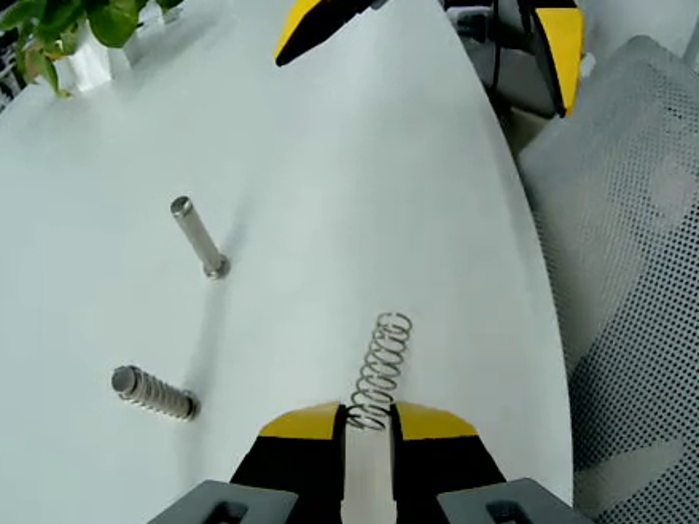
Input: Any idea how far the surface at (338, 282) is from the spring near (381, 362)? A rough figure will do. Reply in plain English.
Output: Approximately 0.05 metres.
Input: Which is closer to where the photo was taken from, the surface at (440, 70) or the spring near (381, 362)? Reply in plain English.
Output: The spring near (381, 362) is closest.
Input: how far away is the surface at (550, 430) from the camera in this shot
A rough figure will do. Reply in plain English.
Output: Looks like 0.14 metres.
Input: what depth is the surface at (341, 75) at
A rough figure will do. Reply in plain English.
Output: The depth is 0.33 metres.
